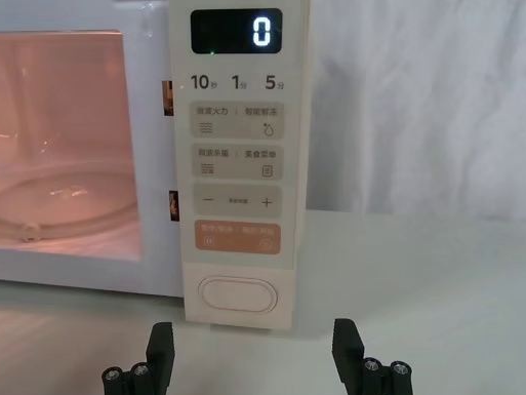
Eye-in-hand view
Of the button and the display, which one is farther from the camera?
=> button
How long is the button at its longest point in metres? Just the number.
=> 0.057
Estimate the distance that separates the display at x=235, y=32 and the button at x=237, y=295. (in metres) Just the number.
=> 0.176
